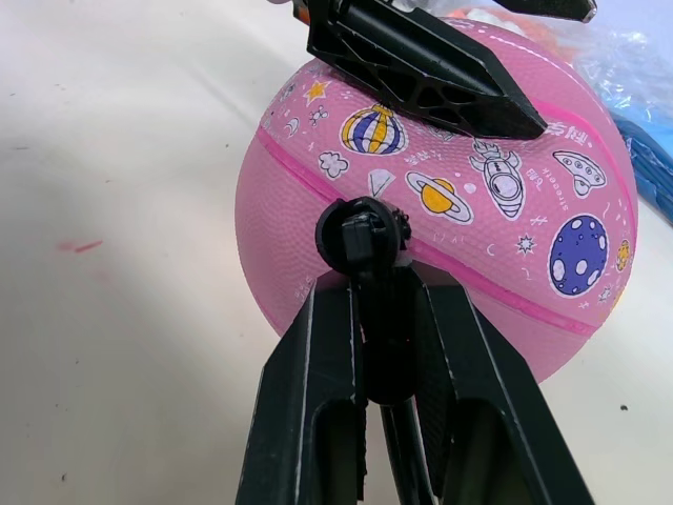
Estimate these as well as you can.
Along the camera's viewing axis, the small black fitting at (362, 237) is nine centimetres out.
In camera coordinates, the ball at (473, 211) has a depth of eleven centimetres.
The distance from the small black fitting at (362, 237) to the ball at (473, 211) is four centimetres.
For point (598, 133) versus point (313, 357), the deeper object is point (598, 133).
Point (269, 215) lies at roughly thirteen centimetres from the camera.
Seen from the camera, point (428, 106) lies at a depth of twelve centimetres.
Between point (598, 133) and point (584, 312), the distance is six centimetres.
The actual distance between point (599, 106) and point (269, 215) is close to twelve centimetres.
